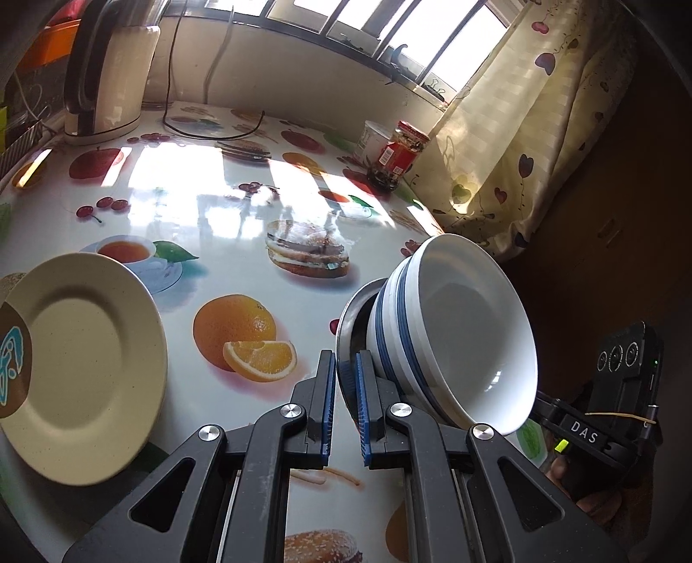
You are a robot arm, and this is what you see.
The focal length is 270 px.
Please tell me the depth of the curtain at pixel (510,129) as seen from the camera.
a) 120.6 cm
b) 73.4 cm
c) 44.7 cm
c
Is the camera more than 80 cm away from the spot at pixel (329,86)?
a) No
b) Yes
a
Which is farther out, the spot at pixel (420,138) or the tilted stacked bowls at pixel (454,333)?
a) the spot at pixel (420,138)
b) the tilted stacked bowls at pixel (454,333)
a
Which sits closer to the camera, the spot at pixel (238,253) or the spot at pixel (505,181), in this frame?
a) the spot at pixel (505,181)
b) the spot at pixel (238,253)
b
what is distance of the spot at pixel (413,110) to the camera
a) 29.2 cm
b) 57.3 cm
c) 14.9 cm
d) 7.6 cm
b
